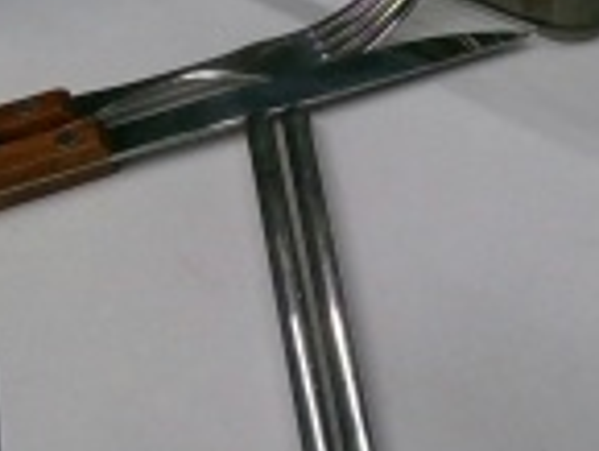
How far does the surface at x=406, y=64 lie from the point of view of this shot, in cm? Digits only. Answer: 22.6
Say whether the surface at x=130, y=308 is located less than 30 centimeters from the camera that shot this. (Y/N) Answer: Y
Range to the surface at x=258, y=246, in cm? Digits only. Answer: 19.4
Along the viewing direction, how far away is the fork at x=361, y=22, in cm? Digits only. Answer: 24.4
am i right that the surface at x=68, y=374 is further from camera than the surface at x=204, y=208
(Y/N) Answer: N
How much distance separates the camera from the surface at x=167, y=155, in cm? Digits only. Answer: 22.5
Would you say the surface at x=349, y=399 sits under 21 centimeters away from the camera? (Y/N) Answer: Y
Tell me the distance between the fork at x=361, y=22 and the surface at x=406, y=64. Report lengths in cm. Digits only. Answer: 2.5
